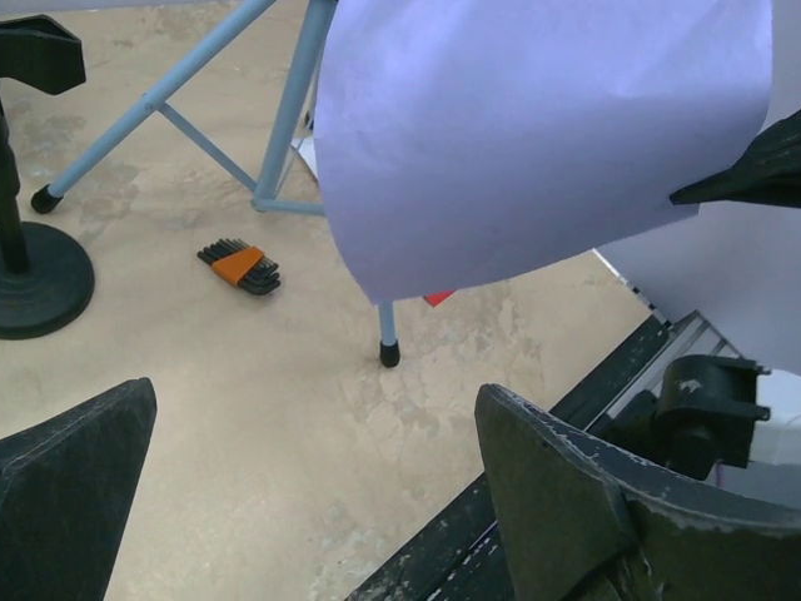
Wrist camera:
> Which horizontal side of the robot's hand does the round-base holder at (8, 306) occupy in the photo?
left
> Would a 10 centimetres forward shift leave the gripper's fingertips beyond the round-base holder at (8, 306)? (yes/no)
no
